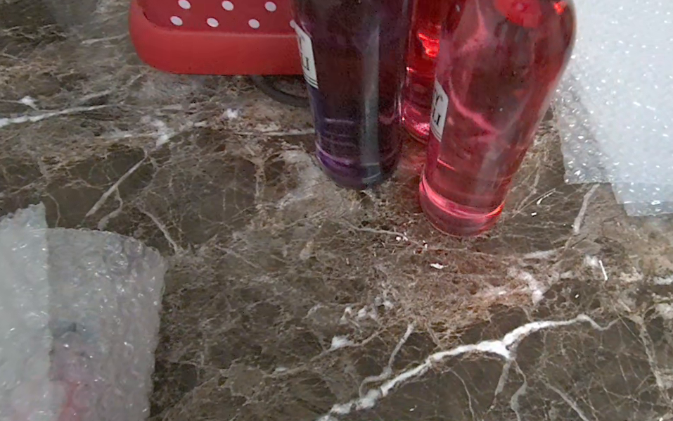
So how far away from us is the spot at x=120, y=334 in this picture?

22.4 centimetres

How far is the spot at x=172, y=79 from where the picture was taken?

35.3 centimetres

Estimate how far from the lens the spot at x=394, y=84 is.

23.8 centimetres

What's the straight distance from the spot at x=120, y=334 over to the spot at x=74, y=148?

15.2 centimetres

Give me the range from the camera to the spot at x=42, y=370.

20.6 centimetres

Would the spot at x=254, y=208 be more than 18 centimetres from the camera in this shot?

Yes

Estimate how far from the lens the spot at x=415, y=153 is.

31.1 centimetres

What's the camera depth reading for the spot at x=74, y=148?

33.2 centimetres

